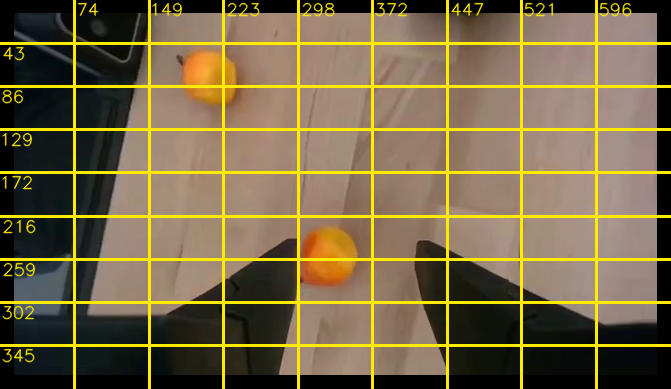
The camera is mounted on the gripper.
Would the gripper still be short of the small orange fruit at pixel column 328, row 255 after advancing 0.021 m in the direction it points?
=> yes
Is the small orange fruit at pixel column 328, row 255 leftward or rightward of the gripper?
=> left
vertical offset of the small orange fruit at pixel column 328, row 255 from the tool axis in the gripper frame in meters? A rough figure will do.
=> down: 0.03
